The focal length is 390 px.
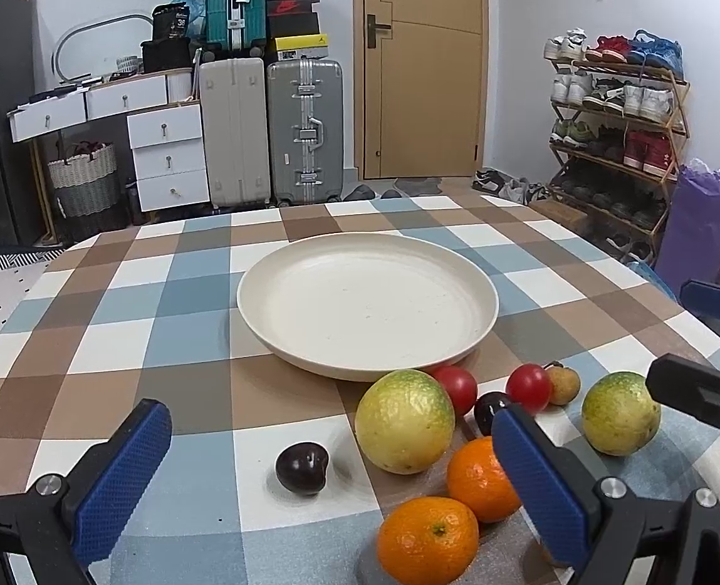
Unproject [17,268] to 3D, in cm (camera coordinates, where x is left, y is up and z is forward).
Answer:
(162.1, 11.4, 129.3)

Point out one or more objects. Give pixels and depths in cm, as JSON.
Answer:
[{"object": "round table", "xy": [104, 339], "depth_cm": 25.8}, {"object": "shoe rack", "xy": [618, 129], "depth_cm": 132.0}, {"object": "empty cream plate", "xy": [366, 307], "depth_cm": 30.7}]

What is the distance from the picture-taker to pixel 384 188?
223.0cm

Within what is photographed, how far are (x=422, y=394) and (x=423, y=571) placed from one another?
0.079m

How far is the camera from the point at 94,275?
348 mm

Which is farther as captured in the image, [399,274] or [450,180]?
[450,180]

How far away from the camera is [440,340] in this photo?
0.273 metres

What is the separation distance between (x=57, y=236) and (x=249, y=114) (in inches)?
46.85

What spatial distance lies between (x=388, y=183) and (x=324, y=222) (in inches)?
76.63

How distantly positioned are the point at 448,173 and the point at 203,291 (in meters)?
2.472

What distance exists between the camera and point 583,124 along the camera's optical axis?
148.0 cm

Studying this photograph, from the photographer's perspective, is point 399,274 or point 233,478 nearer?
point 233,478

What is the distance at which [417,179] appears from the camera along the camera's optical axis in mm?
2420

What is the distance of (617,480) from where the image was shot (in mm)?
68

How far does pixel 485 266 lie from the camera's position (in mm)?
386

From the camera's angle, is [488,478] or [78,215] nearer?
[488,478]

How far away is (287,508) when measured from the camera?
0.160 metres

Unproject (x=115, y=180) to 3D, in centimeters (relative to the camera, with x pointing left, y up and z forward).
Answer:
(117.8, 55.2, 154.2)
